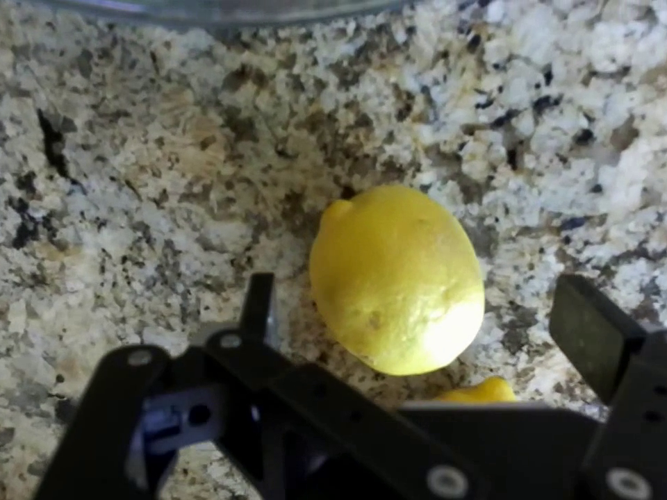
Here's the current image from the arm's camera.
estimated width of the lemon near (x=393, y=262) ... 54 mm.
